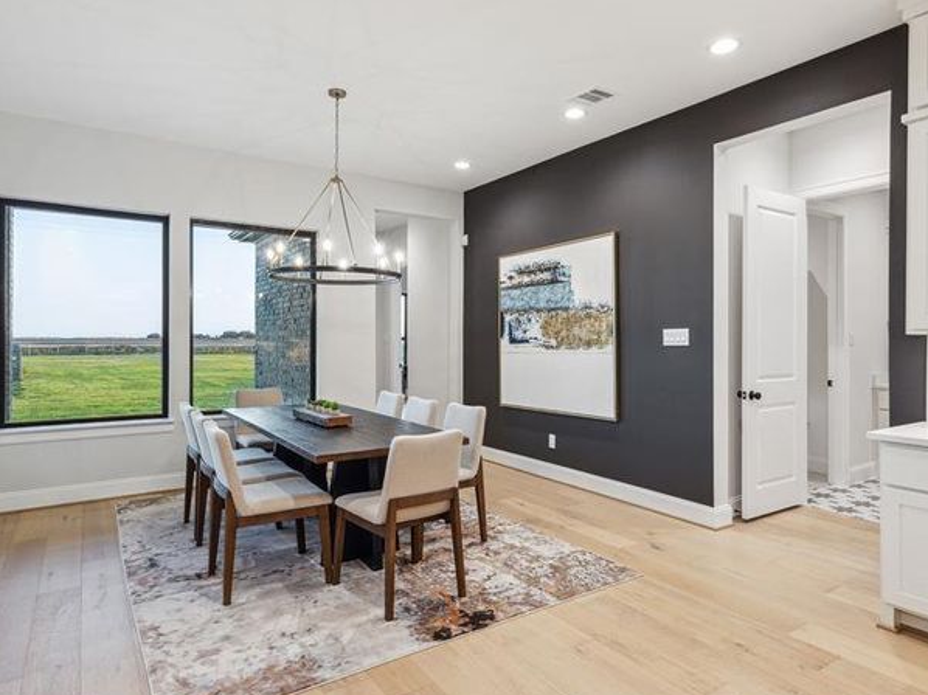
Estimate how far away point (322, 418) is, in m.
3.688
